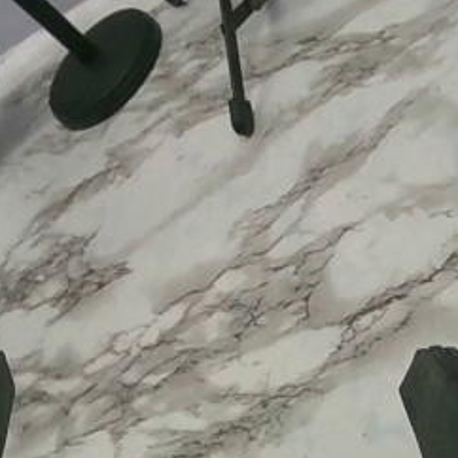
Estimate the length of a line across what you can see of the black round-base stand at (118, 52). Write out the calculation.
True size ~ 10.5 cm
Endpoints: (63, 122), (148, 15)
Apparent size = sqrt((148 - 63)**2 + (122 - 15)**2) = 137 px
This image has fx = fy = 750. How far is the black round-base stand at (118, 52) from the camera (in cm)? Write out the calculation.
Depth = focal length * true size / apparent size = 750 * 10.5 / 137 = 57.5 cm
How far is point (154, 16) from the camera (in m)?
0.59
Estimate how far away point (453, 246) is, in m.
0.33
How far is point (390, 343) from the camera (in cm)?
32.4
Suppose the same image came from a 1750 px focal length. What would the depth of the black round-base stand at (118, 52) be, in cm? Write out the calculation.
Depth = focal length * true size / apparent size = 1750 * 10.5 / 137 = 134.1 cm
